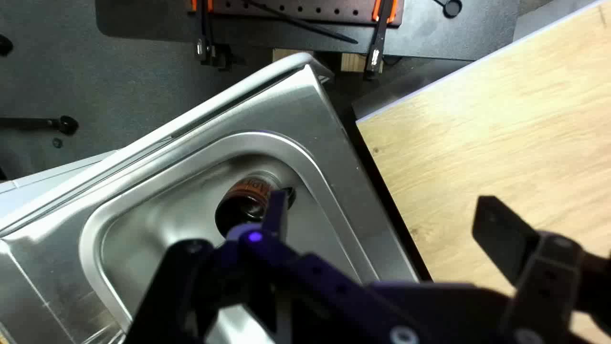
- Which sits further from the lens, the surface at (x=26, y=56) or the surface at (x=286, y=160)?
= surface at (x=26, y=56)
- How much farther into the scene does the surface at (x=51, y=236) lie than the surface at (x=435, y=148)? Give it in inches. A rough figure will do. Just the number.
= 5
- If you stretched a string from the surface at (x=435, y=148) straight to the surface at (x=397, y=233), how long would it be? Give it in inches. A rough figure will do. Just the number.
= 5
